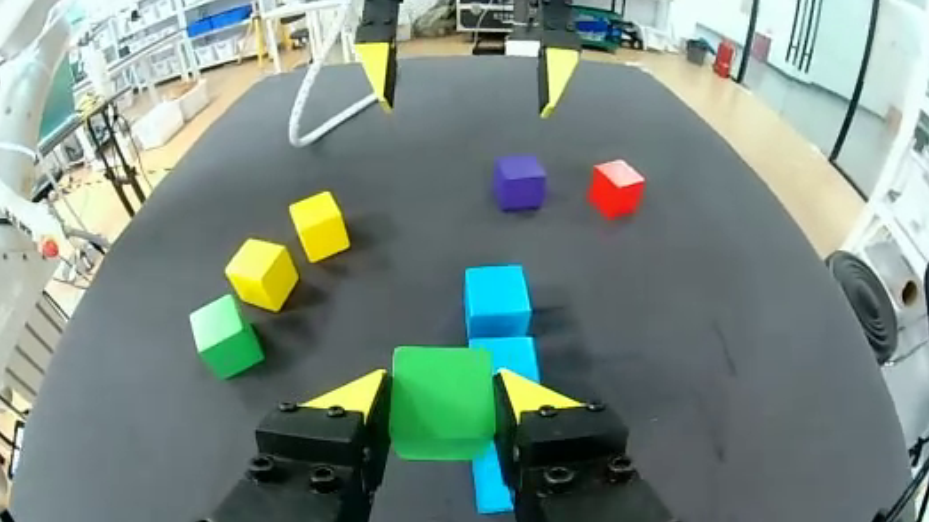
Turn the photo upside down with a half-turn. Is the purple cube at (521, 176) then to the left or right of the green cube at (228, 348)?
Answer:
left
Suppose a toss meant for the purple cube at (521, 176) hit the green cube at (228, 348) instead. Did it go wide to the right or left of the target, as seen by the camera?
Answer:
left
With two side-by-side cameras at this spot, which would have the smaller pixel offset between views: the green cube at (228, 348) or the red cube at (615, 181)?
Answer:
the red cube
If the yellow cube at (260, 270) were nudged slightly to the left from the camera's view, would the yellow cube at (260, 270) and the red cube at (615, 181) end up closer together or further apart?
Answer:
further apart
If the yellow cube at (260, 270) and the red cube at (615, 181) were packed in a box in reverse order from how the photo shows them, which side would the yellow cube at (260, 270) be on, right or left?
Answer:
right
